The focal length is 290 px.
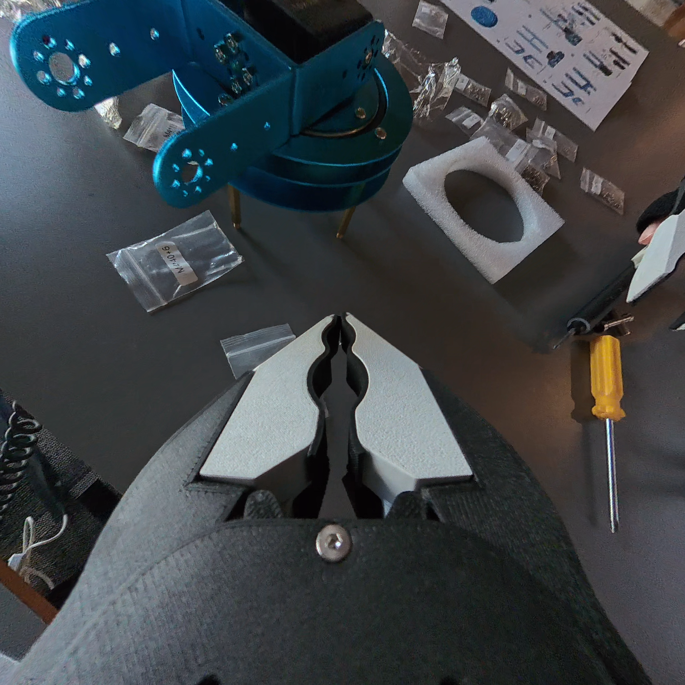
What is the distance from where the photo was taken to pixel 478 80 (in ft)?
1.13

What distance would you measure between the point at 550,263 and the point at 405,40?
30.4cm

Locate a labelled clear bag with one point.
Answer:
(174, 259)

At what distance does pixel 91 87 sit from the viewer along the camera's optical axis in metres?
0.10

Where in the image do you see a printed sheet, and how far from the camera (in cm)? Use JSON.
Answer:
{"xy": [548, 48], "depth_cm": 41.7}

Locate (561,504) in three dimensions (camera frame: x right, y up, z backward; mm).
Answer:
(142, -105, -186)

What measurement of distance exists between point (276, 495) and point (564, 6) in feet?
2.88

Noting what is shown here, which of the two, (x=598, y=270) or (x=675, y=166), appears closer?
(x=598, y=270)

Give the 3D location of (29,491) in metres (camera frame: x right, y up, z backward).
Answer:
(-1.043, -0.496, -0.956)

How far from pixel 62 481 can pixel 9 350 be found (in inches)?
50.21

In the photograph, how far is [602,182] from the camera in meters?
0.34

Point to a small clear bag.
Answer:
(255,346)

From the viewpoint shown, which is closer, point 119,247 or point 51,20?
point 51,20

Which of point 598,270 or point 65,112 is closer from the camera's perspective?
point 65,112

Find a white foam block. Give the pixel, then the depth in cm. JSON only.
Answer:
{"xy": [426, 178], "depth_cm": 23.7}

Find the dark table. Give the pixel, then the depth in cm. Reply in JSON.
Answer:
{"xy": [370, 267], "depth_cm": 20.9}

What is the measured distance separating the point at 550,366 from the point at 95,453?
0.959 ft

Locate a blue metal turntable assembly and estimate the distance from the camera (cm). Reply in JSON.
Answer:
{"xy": [296, 122], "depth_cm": 12.2}

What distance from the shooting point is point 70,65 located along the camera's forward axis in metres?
0.10

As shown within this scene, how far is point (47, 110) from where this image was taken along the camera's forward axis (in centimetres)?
18.1

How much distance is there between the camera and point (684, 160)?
1.416 feet

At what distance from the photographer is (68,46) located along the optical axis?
0.09m

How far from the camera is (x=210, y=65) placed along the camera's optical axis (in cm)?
12.0
